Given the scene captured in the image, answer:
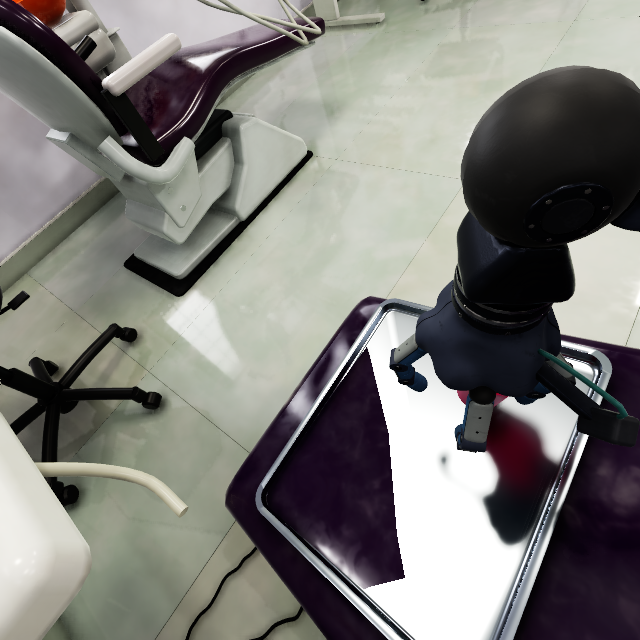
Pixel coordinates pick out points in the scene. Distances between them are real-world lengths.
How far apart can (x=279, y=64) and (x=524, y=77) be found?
63.60 inches

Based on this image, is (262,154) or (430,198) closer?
(430,198)

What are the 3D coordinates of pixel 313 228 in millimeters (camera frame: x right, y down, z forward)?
(-26, -363, 1430)

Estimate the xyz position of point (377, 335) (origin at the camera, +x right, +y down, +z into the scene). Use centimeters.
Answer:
(9.3, 2.5, 58.1)

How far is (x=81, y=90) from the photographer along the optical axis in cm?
90.6

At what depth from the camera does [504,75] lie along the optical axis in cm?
163.8

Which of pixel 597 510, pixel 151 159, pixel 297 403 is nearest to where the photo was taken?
pixel 597 510

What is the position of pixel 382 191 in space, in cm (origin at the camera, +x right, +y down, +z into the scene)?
(24.9, -51.2, 143.5)

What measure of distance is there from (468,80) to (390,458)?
1.901m

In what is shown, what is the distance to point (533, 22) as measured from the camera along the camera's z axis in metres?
1.822

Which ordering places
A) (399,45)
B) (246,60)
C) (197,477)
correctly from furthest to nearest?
1. (399,45)
2. (246,60)
3. (197,477)

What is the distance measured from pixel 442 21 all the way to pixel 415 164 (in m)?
1.337

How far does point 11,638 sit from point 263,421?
0.749 meters

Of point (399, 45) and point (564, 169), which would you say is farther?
point (399, 45)

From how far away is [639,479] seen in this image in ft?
1.143

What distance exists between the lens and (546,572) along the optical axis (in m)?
0.337

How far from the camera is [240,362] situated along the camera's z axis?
1.169 meters

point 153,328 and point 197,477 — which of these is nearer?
point 197,477

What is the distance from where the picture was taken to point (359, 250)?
129.3 cm

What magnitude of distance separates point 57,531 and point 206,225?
4.568 feet

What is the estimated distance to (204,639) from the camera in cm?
78.5

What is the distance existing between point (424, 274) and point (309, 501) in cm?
86.1

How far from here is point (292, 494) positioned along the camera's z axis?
18.92 inches
